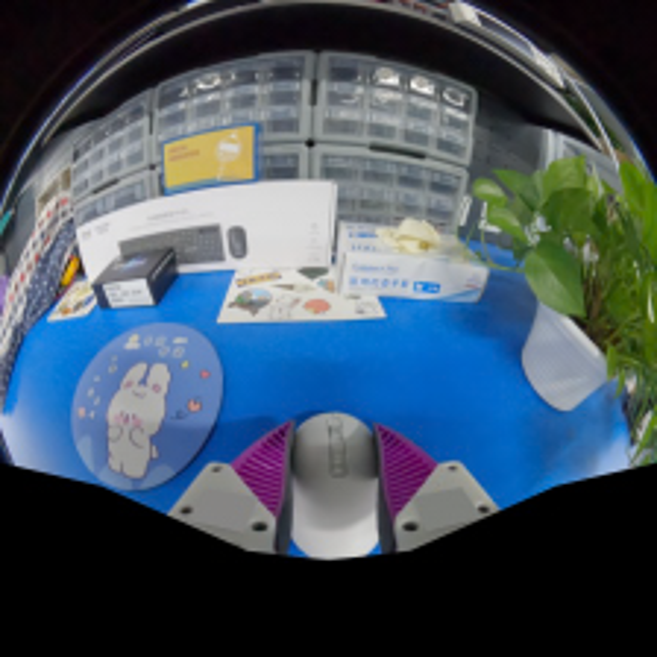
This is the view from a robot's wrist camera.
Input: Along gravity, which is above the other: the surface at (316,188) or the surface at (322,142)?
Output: surface at (322,142)
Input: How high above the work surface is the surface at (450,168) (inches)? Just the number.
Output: 7.4
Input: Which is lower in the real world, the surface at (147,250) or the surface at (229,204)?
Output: surface at (147,250)
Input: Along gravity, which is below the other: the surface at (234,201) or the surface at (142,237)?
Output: surface at (142,237)
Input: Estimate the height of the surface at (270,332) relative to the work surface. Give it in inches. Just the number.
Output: 0.0
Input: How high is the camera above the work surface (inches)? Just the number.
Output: 7.7
